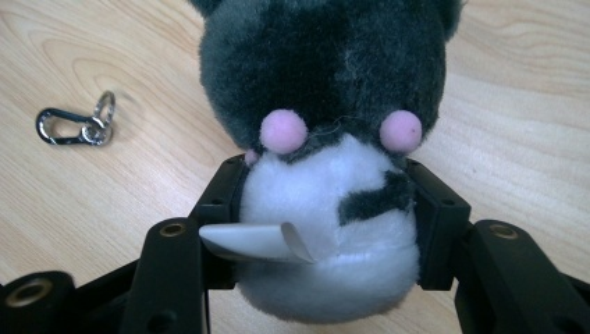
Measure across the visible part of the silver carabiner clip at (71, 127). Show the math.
Actual size ≈ 4.6 cm
Opposite edges: (41, 136), (113, 115)
Apparent size = sqrt((113 - 41)^2 + (136 - 115)^2) = 75 px
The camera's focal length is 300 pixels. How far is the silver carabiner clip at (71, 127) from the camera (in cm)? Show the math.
Depth = focal length * actual size / apparent size = 300 * 4.6 / 75 = 18.4 cm
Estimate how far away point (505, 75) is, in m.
0.161
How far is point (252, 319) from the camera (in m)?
0.161
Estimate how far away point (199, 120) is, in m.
0.182
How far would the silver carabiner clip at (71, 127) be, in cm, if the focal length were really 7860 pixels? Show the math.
Depth = focal length * actual size / apparent size = 7860 * 4.6 / 75 = 482.1 cm
